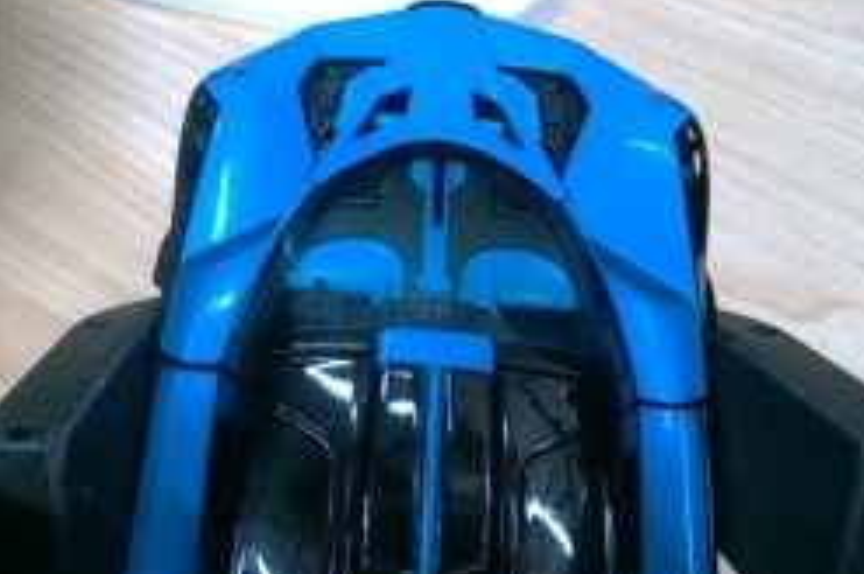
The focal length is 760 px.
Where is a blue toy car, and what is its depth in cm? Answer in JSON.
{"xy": [418, 565], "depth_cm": 7.1}
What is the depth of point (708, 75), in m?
0.22
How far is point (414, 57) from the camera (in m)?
0.09
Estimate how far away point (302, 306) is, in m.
0.08
